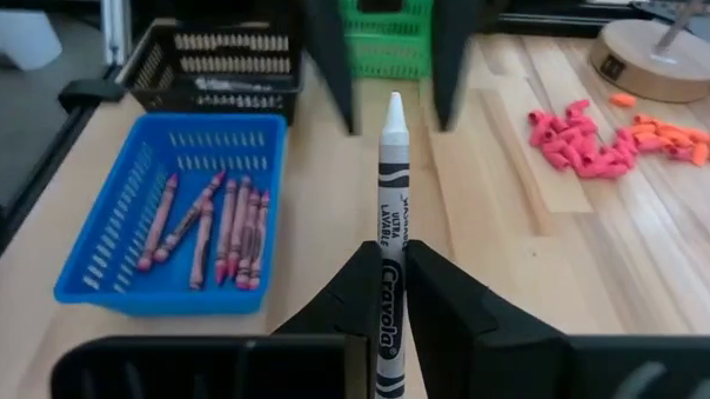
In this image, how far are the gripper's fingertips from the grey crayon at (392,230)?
About 0.011 m.
